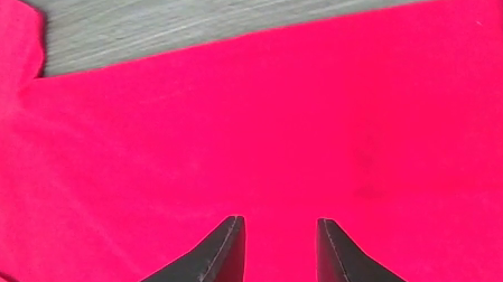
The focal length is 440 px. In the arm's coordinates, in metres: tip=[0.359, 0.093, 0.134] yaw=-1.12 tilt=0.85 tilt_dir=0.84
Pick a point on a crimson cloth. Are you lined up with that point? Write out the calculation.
Crimson cloth: pixel (447, 125)
Going straight down, the gripper lands at: (361, 186)
Gap right in the image: about 0.046 m
Gap up in the image: about 0.036 m
Image right, in the arm's axes = (cos(yaw), sin(yaw)) = (cos(-1.12), sin(-1.12)) = (0.436, -0.900)
Image up, in the arm's axes = (-sin(yaw), cos(yaw)) = (0.900, 0.436)
Move = gap right * image right + gap up * image up = 0.046 * (0.436, -0.900) + 0.036 * (0.900, 0.436) = (0.052, -0.026) m
Target = tip + move = (0.359, 0.093) + (0.052, -0.026) = (0.411, 0.067) m
Distance to move = sqrt(0.052^2 + (-0.026)^2) = 0.058 m
Lined up (within 0.02 m)? 0.058 >= 0.02, so no
